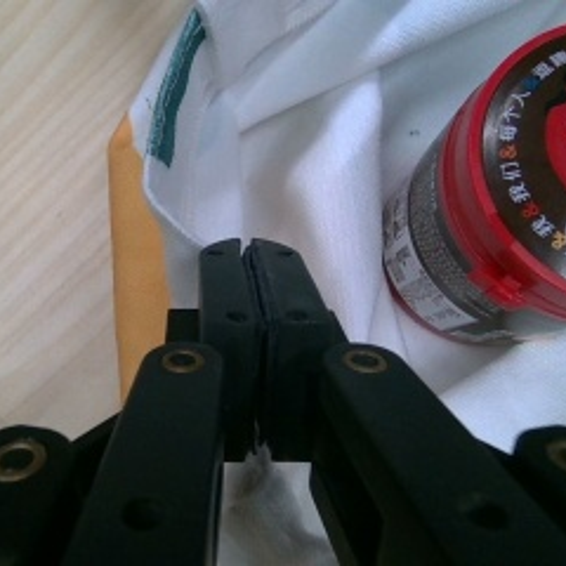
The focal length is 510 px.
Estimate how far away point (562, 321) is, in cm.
11.0
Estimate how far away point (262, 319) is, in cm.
8.7
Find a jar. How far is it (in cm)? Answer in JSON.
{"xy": [548, 220], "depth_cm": 10.0}
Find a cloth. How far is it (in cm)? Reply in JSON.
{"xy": [305, 93], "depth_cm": 16.2}
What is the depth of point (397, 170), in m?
0.180
